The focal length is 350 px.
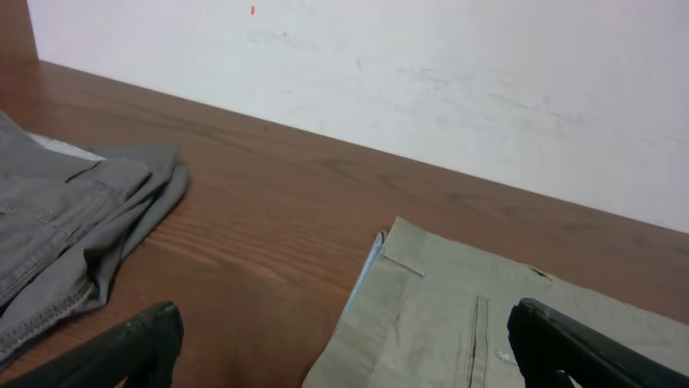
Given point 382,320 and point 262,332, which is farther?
point 382,320

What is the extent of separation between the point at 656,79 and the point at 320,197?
21.22 inches

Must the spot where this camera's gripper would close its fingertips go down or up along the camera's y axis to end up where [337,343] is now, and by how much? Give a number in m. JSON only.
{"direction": "down", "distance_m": 0.086}

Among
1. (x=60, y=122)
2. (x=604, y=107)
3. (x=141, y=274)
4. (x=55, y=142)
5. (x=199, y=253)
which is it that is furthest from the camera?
(x=604, y=107)

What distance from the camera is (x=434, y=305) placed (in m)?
0.34

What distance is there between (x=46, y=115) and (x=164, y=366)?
0.54m

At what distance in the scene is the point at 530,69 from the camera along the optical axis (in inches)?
20.96

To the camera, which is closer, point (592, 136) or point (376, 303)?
point (376, 303)

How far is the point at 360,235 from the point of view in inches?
16.09

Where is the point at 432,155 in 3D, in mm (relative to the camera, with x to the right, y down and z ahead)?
(152, -70, 622)

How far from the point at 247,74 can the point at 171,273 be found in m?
0.39

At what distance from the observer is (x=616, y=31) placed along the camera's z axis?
49.7 cm

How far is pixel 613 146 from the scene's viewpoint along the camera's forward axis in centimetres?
58.2

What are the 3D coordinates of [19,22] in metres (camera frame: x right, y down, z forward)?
(-0.524, -0.277, 0.557)

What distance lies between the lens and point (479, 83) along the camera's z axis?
0.55 meters

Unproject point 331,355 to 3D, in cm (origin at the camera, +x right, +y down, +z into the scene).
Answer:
(-1.2, 12.5, 27.2)

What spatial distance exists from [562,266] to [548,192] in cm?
22.3

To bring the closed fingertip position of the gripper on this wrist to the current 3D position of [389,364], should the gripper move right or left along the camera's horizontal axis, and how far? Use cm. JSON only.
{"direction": "right", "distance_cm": 3.5}

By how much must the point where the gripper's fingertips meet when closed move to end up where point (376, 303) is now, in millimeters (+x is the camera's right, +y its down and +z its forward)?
(29, 68, 233)

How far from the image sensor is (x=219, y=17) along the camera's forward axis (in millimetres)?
535

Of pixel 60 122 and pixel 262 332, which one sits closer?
pixel 262 332

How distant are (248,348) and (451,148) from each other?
0.48 meters

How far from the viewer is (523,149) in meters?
0.60

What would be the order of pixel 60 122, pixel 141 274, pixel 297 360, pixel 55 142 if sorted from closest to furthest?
pixel 297 360
pixel 141 274
pixel 55 142
pixel 60 122

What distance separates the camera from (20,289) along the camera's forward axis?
231 millimetres

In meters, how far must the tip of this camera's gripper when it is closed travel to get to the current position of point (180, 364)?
0.20

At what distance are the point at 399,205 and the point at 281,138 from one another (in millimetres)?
227
